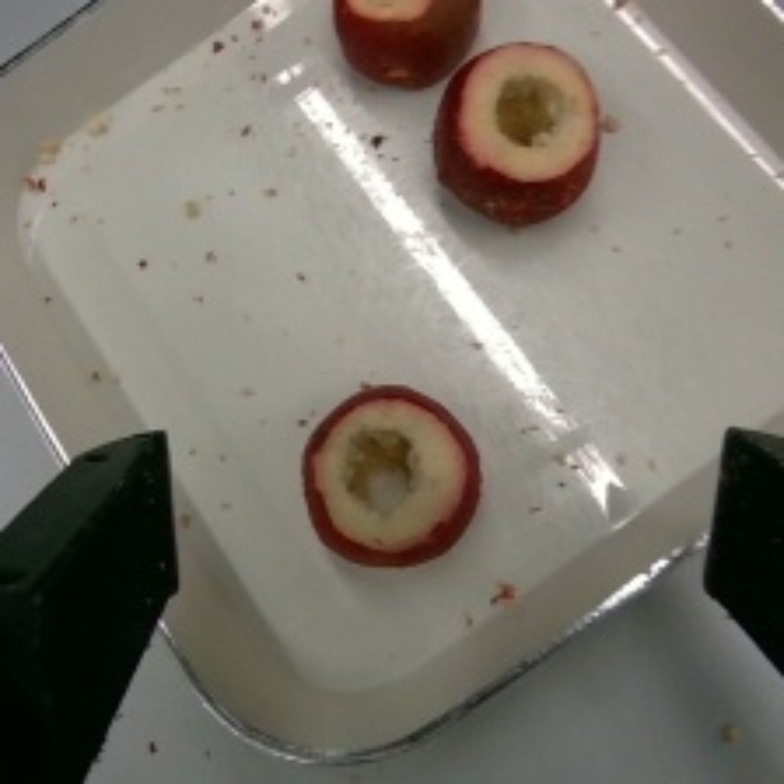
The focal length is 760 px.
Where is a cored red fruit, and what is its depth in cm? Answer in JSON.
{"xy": [393, 470], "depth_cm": 12.8}
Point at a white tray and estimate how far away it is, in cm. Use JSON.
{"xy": [218, 253], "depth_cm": 15.6}
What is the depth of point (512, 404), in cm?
14.3
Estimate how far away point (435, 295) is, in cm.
14.8
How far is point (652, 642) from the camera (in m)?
0.135
